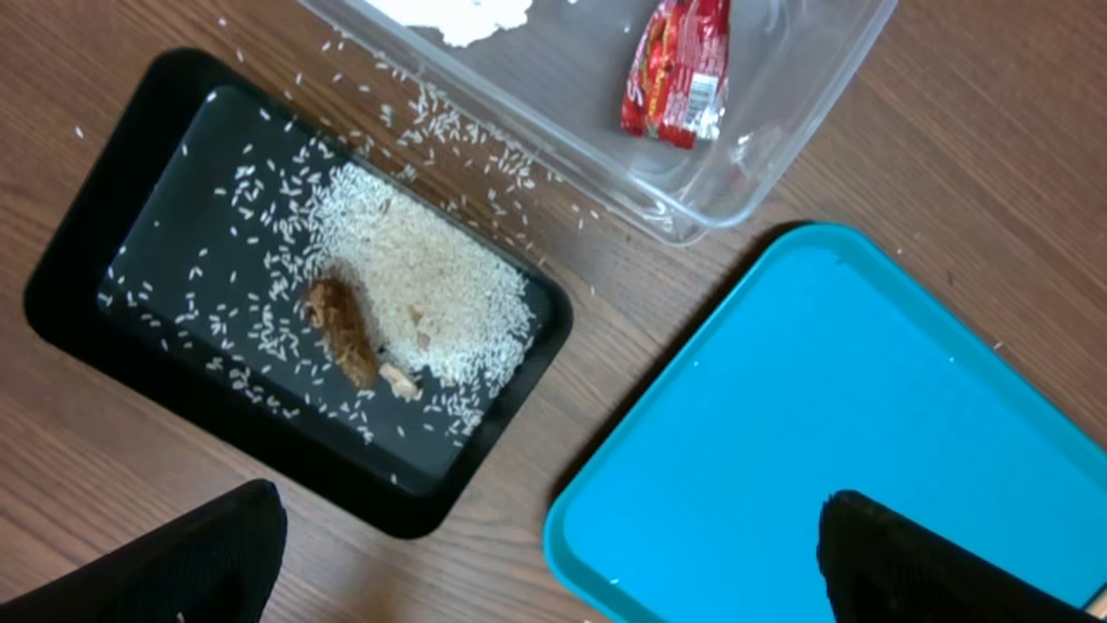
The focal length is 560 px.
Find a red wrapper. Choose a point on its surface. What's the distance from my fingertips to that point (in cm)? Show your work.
Where the fingertips would meet: pixel (551, 512), depth ≈ 9.5 cm
Red wrapper: pixel (678, 70), depth ≈ 32.1 cm
Forward = object depth - fingertip depth = 32.1 - 9.5 = 22.6 cm
Right of the fingertips ≈ 7.1 cm
Down from the fingertips ≈ -17.4 cm
Distance = √(forward² + right² + down²) = √(22.6² + 7.1² + (-17.4)²) = 29.4 cm
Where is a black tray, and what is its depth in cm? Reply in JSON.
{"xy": [147, 215], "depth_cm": 34.0}
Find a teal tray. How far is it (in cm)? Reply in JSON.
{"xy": [832, 390], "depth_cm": 38.6}
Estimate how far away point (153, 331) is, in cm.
35.0
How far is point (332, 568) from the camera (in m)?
0.38
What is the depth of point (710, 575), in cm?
40.1
